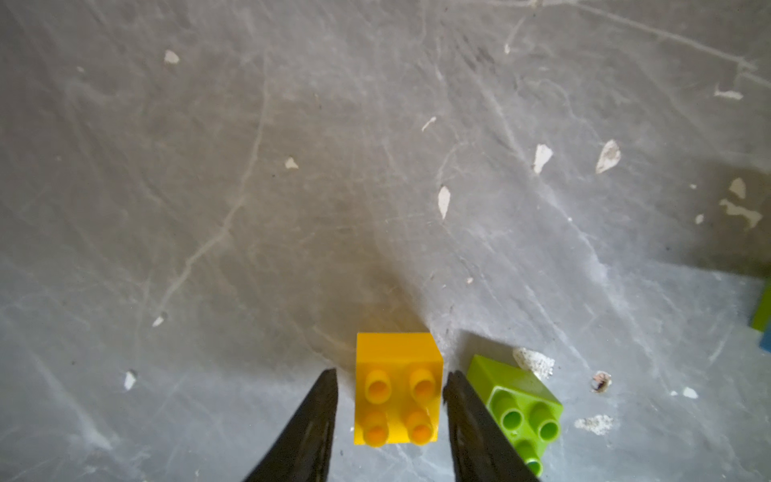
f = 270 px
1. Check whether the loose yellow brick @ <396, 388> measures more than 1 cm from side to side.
yes
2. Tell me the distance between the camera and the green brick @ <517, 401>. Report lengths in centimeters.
10.2 cm
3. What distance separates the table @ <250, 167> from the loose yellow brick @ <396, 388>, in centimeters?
9.0 cm
